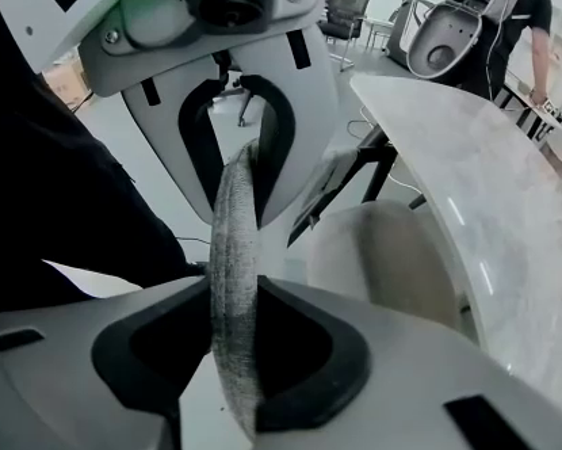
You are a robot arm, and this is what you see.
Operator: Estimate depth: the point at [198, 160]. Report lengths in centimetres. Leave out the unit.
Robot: 11.1
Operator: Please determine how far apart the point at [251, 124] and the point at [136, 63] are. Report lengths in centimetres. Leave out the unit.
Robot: 142.1
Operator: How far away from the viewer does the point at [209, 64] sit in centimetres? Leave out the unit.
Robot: 7.7
